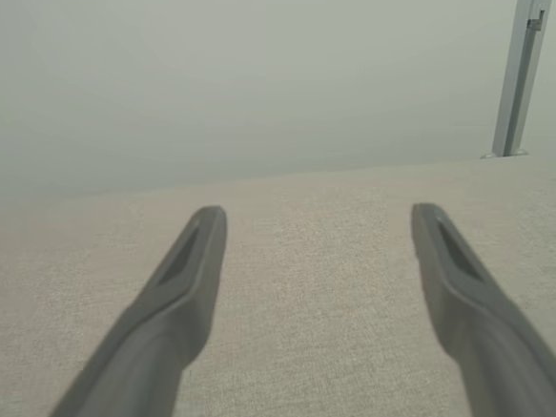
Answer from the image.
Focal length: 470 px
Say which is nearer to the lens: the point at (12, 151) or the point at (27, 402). point at (27, 402)
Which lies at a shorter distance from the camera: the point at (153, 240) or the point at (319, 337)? point at (319, 337)
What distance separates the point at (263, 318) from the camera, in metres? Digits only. 0.305
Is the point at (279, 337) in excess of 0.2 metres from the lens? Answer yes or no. Yes
